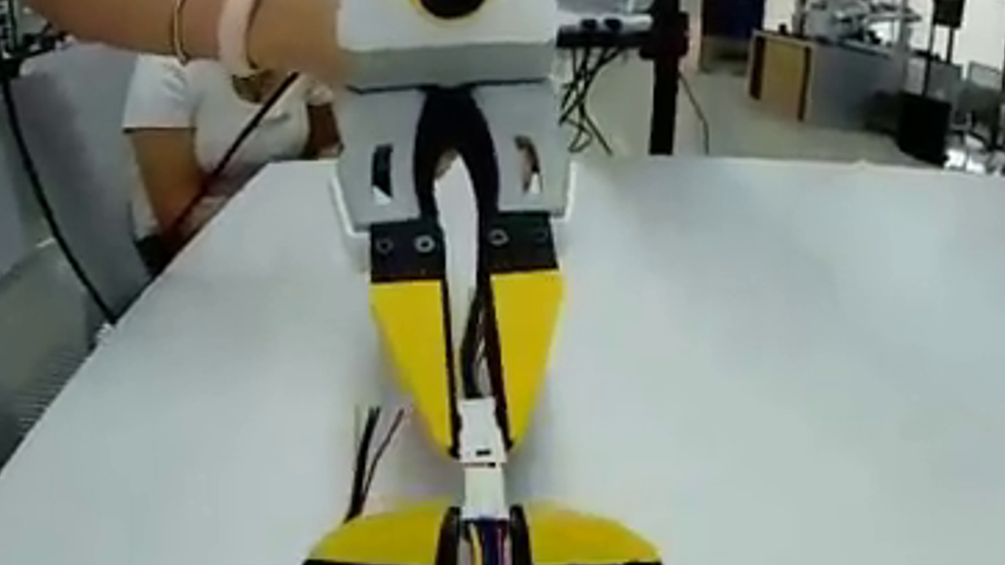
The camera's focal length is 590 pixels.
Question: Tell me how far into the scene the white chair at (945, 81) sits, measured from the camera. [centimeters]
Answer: 376.6

